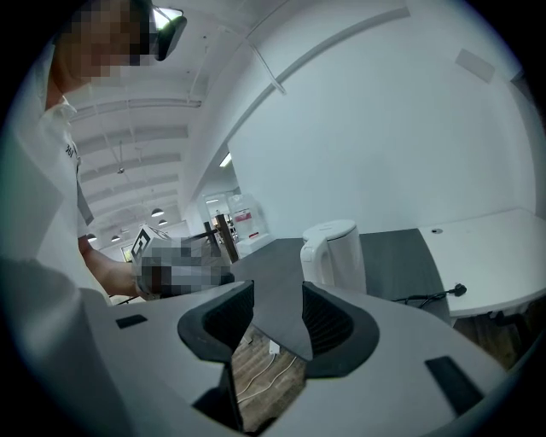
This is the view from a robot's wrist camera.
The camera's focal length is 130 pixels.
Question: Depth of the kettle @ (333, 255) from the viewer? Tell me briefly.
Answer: It's about 24.1 cm away.

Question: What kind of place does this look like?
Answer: An indoor room with white walls

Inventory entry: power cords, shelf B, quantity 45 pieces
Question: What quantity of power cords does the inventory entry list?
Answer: The entry lists 45 pieces.

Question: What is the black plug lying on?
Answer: The black plug is lying on the white tabletop at the right.

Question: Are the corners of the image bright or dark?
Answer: The corners are dark, with the scene showing inside a rounded fisheye view.

